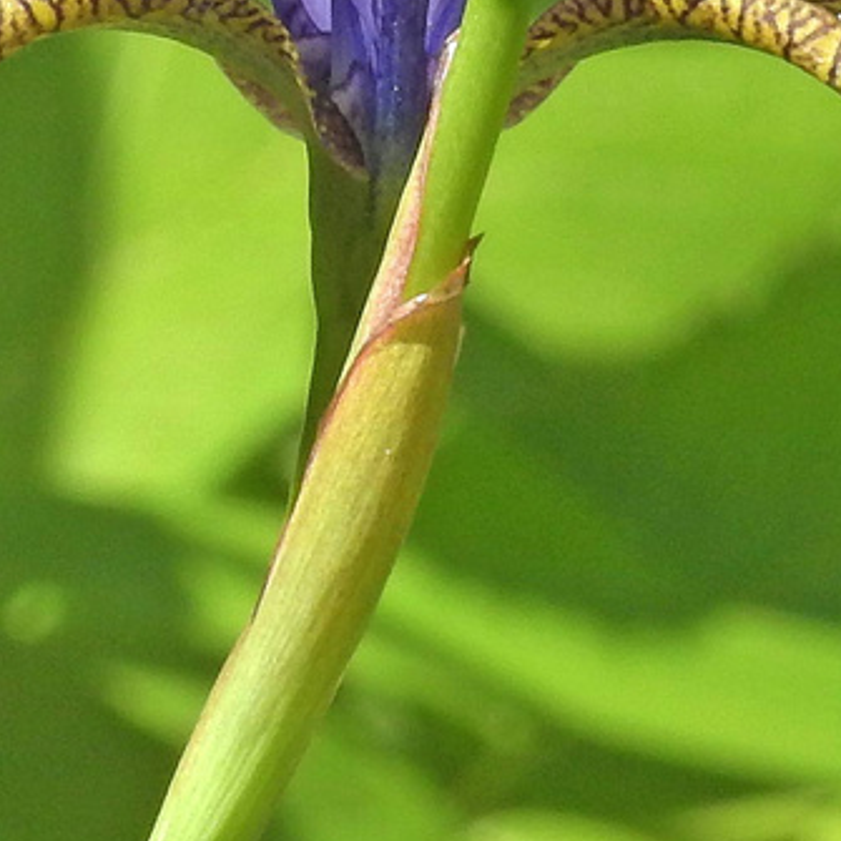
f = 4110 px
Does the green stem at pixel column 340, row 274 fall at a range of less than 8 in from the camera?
Nope

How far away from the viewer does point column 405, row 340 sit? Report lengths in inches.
10.3 in from the camera.

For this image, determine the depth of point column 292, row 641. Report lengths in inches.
Depth: 10.3 in.

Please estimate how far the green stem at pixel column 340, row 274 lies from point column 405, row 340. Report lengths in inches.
roughly 0.7 in

